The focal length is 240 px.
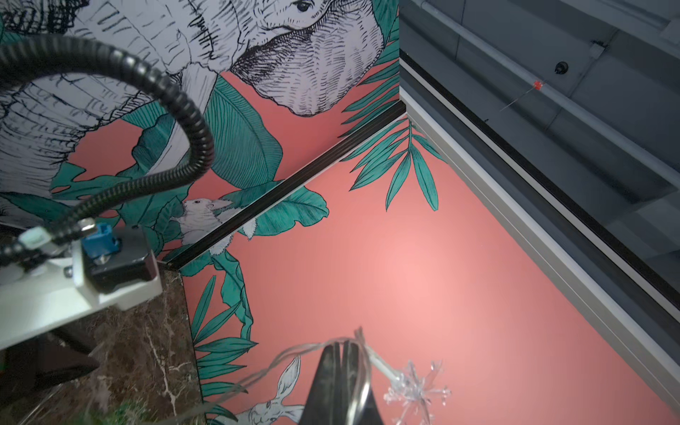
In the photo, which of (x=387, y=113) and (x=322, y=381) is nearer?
(x=322, y=381)

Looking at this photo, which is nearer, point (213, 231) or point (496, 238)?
point (496, 238)

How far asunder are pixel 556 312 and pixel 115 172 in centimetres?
104.7

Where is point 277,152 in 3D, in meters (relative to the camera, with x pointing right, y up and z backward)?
(-0.178, 0.184, -0.712)

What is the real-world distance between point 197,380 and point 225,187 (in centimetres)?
51.5

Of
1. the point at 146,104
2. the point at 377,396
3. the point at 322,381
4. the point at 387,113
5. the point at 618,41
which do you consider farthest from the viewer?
the point at 618,41

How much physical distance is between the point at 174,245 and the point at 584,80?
10.413 feet

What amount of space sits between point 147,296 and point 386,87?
75.1 cm

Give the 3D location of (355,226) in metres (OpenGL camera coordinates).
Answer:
(0.059, -0.022, -0.740)

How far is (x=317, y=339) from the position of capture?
659 mm

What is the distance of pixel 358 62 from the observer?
60.8 cm

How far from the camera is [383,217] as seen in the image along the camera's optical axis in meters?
0.726

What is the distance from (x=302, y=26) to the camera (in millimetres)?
484

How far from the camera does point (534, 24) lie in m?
2.126

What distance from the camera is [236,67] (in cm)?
48.7

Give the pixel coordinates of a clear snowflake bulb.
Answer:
(415, 390)

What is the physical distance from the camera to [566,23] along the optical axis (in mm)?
1921

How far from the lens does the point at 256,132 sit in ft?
2.055
